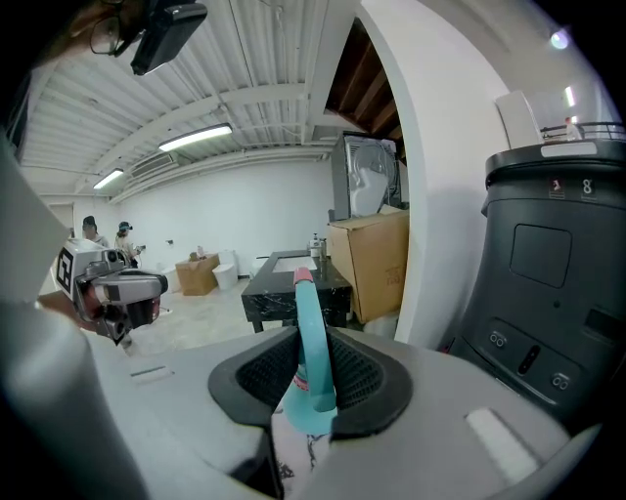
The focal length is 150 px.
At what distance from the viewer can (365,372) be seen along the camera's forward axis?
57 mm

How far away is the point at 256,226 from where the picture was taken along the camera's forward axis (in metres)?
2.939

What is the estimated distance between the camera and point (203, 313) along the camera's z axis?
1759 mm

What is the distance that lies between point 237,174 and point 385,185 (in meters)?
2.910

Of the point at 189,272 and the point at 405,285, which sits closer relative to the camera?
the point at 405,285

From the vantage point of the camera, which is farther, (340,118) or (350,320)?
(340,118)

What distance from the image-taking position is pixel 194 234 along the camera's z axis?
2772 mm

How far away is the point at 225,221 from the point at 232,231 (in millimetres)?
278

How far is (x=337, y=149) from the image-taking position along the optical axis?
1321 mm

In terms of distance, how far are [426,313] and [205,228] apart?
12.255 feet

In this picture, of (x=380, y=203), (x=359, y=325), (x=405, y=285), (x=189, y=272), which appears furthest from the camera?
(x=189, y=272)

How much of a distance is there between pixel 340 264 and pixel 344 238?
0.212 meters

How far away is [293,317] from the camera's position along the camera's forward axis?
656 millimetres

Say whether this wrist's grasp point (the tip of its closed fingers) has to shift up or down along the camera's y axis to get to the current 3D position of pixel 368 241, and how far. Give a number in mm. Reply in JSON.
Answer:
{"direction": "up", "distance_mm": 96}

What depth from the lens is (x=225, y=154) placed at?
7.770 feet

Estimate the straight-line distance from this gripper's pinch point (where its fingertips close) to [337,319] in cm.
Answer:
67.2

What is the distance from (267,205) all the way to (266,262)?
2116 mm

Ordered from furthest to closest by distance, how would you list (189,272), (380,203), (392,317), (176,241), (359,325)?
(176,241), (189,272), (380,203), (359,325), (392,317)

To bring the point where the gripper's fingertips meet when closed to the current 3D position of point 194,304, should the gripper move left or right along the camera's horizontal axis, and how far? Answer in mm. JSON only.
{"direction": "left", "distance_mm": 1998}

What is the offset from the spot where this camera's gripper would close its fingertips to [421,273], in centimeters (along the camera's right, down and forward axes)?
(40.2, 2.5, 36.2)

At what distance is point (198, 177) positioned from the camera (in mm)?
2562

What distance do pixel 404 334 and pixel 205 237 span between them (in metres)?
3.670

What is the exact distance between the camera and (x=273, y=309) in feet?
2.083

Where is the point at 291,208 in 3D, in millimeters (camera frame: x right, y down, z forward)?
(-453, -926, 2978)

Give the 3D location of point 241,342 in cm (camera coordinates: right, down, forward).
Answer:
(-4.1, 5.1, 7.1)

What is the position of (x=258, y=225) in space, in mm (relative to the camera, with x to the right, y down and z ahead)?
(-1149, -580, 2942)

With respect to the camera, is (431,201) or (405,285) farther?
(405,285)
